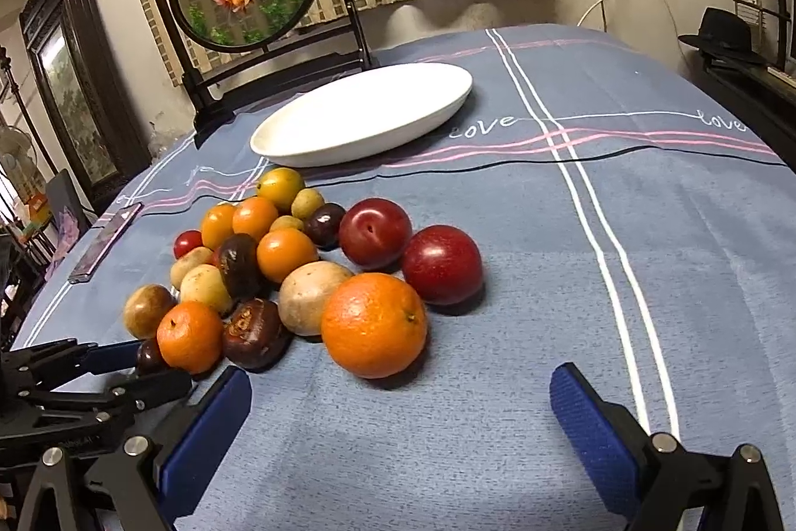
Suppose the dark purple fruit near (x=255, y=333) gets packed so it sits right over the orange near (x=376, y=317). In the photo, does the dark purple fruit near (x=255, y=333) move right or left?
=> Right
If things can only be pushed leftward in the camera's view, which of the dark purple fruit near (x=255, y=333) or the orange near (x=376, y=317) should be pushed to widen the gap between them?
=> The dark purple fruit
